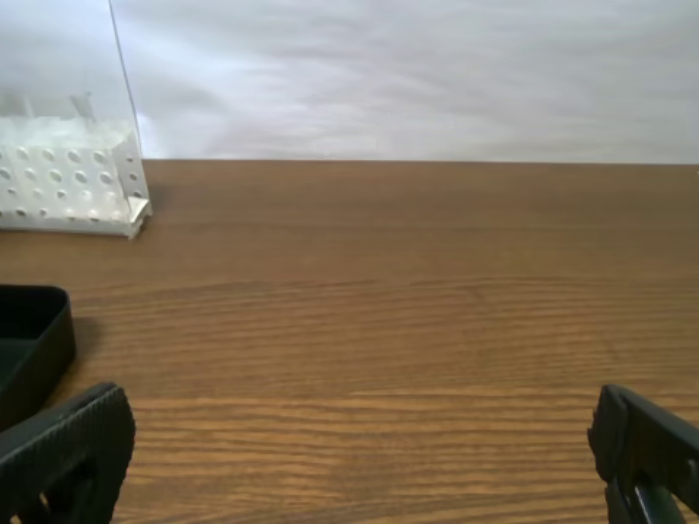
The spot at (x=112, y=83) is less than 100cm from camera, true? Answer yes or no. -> Yes.
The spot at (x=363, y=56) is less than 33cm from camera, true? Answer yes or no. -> No.
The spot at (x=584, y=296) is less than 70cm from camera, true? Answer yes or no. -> Yes.
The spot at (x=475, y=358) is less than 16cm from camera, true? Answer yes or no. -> No.
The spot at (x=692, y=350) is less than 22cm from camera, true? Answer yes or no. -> No.
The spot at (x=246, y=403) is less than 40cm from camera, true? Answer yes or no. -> Yes.
